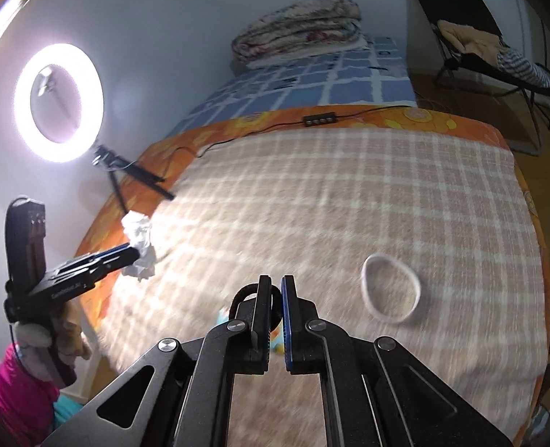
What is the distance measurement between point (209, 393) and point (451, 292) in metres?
0.229

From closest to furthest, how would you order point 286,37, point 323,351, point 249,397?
point 323,351 < point 249,397 < point 286,37

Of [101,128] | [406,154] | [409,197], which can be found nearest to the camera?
[409,197]

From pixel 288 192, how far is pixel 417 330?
24.1 cm

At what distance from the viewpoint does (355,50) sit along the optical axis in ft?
2.619

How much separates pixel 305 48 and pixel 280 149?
3.069 ft

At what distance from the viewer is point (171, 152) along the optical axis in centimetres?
63.1

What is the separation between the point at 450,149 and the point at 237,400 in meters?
0.439

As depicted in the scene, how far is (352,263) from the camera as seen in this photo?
0.224 m

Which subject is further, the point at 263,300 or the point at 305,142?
the point at 305,142

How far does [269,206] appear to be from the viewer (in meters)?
0.314

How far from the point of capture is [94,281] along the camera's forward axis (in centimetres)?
14.8

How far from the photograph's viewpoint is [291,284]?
0.110 m

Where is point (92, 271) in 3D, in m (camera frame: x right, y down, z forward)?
(-0.166, 0.043, 0.150)

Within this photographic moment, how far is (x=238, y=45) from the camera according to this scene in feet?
3.106

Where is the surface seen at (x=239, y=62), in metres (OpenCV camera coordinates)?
(-0.223, -1.014, 1.128)

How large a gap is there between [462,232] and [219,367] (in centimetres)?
27.2

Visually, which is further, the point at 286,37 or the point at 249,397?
the point at 286,37

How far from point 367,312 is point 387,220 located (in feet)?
0.359

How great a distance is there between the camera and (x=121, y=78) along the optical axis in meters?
0.626

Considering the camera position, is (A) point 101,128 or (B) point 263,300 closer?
(B) point 263,300

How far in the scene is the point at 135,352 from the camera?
0.809ft

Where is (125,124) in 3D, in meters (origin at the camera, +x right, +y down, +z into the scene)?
(-0.630, -0.418, 0.715)
